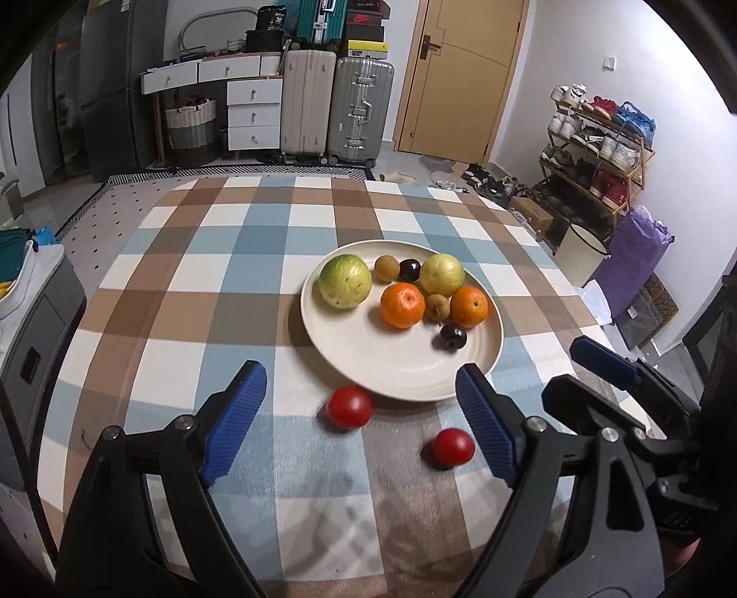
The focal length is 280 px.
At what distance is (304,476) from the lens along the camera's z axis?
0.161 m

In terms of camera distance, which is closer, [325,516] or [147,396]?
[325,516]

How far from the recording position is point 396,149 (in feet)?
7.175

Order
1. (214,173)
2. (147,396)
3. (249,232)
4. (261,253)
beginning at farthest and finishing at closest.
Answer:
(214,173) > (249,232) > (261,253) > (147,396)

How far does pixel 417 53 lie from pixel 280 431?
2.397 metres

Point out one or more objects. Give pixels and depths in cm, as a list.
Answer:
- checked tablecloth (207, 275): 28.2 cm
- cream plate (392, 368): 23.6 cm
- wooden door (460, 74): 170.7 cm

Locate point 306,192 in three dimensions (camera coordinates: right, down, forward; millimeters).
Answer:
(-91, -159, 453)

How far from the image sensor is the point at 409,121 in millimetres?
2013

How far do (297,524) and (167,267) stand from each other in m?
0.298

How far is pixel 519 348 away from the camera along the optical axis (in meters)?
0.274

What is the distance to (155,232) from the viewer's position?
0.324 metres

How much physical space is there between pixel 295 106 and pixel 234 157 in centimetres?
54.7

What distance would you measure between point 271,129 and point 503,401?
1859 millimetres

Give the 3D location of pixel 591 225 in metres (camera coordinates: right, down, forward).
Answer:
(1.251, -0.336, 1.132)

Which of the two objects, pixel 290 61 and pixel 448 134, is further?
pixel 448 134

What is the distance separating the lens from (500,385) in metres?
0.237

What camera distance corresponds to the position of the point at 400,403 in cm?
21.5

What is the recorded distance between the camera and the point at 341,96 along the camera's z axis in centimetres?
141.1
